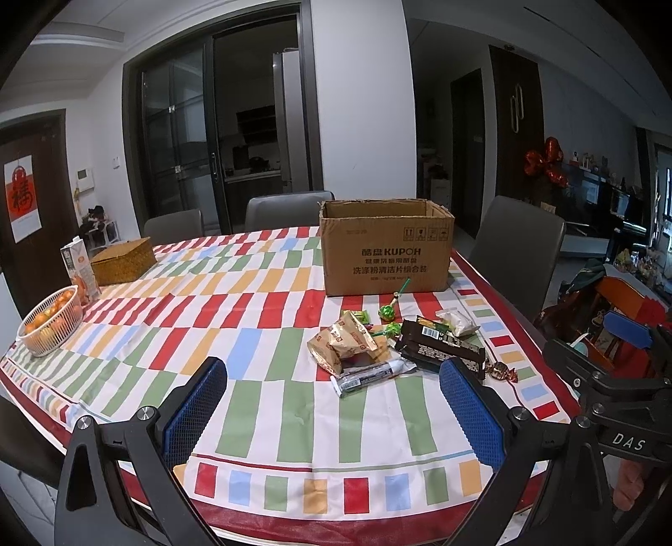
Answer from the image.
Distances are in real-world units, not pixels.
[INFO] Euclidean distance point (487, 466) to point (293, 100): 192.8 centimeters
[INFO] farther of point (198, 413) and point (293, 100): point (293, 100)
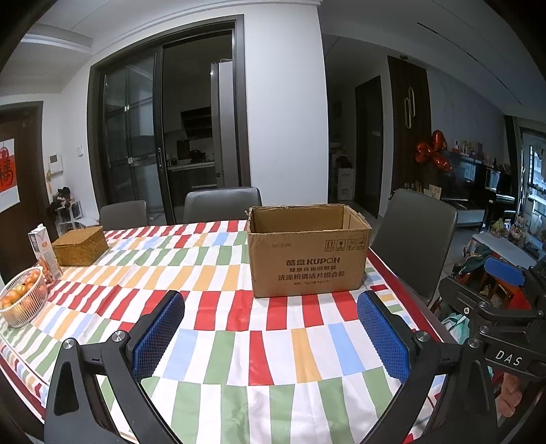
[INFO] Euclidean distance point (231, 111) to point (113, 236): 124.9 centimeters
[INFO] farther of point (293, 203) and point (382, 275): point (293, 203)
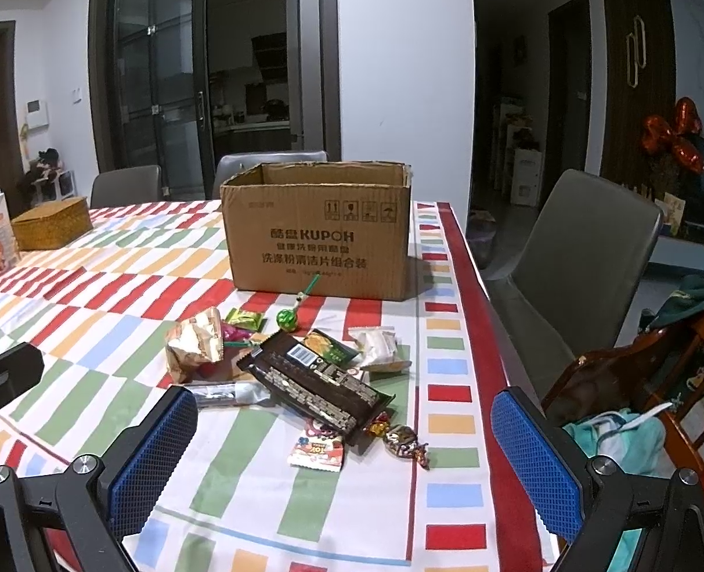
[INFO] Euclidean distance point (177, 240) to point (434, 110): 123.2 centimeters
[INFO] farther of point (487, 84) and point (177, 240): point (487, 84)
